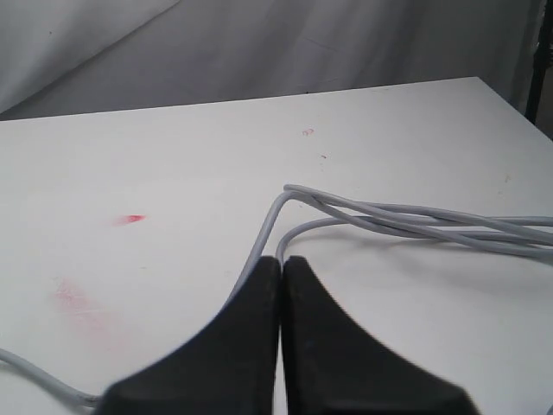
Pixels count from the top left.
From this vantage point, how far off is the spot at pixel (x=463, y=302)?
Approximately 317 mm
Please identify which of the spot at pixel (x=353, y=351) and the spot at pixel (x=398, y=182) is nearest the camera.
The spot at pixel (x=353, y=351)
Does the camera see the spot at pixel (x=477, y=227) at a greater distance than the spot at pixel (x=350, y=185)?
No
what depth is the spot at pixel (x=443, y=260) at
Approximately 352 mm
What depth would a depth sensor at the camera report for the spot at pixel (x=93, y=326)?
Approximately 328 mm
